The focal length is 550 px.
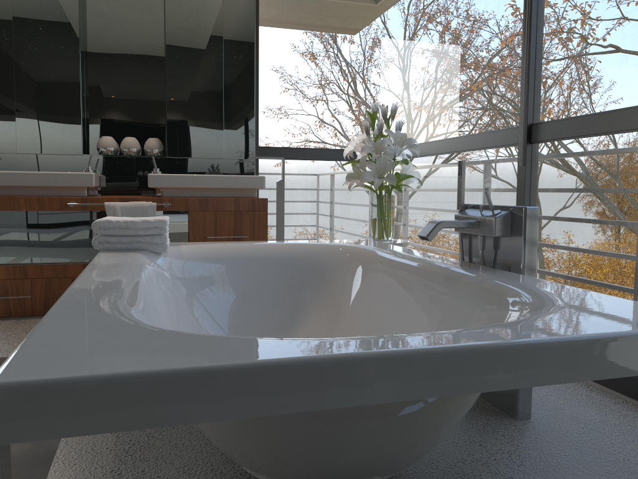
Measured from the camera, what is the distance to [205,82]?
153 inches

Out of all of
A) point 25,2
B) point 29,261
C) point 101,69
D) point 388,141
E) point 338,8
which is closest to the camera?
point 388,141

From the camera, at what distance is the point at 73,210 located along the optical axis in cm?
330

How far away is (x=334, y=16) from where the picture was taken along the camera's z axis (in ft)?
33.0

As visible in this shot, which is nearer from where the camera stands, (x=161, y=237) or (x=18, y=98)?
(x=161, y=237)

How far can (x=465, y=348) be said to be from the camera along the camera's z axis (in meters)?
0.92

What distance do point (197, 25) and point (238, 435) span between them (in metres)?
3.33

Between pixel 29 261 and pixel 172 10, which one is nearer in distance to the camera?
pixel 29 261

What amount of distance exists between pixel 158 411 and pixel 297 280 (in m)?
1.83

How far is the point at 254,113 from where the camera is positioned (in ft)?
13.2

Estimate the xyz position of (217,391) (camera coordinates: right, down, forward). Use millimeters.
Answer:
(-148, 230, 806)

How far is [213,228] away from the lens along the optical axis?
11.6 ft

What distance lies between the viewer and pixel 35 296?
328 cm

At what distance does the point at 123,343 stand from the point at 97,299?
0.41m

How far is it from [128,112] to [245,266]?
2.02 meters

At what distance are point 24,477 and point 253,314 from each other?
1209 millimetres

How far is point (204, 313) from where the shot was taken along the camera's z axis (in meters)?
2.41

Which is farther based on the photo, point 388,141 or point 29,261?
point 29,261

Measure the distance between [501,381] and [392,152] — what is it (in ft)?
7.24

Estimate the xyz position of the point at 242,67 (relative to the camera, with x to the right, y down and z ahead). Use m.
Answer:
(-0.55, -1.20, 3.98)

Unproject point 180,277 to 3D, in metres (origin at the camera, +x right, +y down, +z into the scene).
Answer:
(-0.60, 0.19, 2.39)

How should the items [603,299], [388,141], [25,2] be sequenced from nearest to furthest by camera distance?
[603,299] < [388,141] < [25,2]

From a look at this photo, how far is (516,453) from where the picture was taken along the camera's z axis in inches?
63.6
